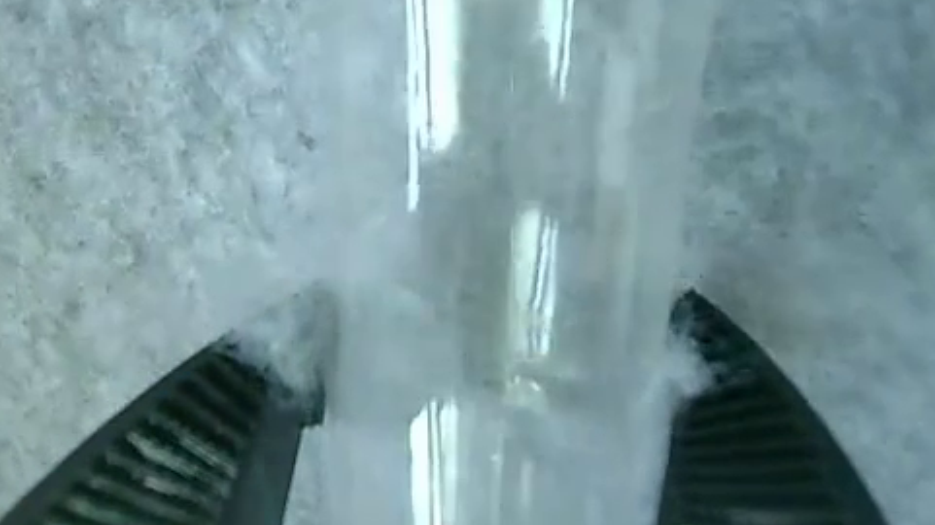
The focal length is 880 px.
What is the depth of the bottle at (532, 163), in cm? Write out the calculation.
Physical size ≈ 4.8 cm
Opposite edges: (342, 154), (687, 172)
Size in the image = √((687 - 342)² + (172 - 154)²) = 345 px
Distance = focal length · physical size / size in the image = 880 · 4.8 / 345 = 12.2 cm
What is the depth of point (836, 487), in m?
0.085
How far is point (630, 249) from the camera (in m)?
0.117
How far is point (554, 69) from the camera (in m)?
0.110
